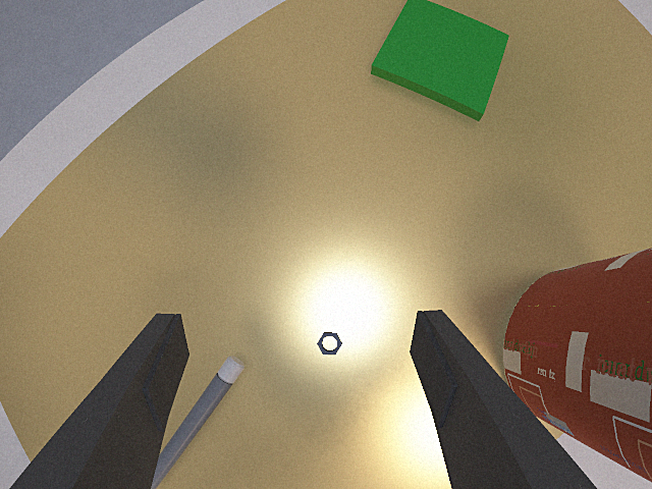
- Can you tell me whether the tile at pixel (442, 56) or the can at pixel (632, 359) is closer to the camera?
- the can
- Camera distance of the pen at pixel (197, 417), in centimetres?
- approximately 15.5cm
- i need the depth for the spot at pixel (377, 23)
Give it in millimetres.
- approximately 191mm
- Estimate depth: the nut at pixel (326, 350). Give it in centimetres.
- approximately 16.0cm
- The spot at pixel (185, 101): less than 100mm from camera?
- no
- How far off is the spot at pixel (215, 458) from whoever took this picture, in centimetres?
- approximately 15.9cm
